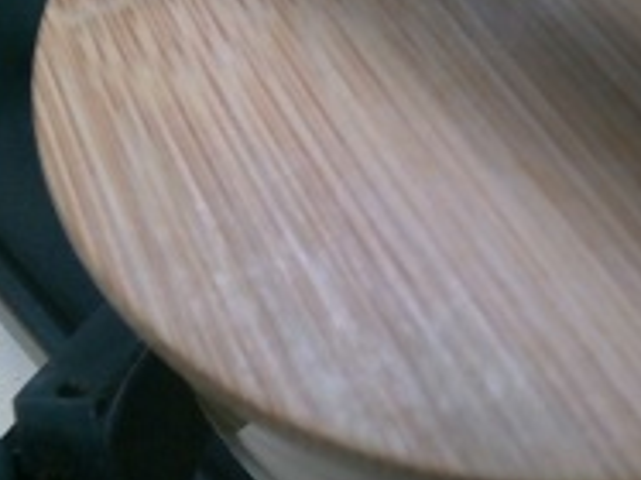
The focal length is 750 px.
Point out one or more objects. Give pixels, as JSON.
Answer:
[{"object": "wooden lid", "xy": [543, 156]}]

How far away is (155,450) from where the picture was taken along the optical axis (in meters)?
0.08

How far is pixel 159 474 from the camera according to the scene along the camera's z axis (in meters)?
0.08

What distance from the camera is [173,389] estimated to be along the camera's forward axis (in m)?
0.08

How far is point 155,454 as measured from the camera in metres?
0.08

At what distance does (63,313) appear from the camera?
0.17m

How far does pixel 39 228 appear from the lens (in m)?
0.18

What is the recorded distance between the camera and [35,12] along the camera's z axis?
0.707ft
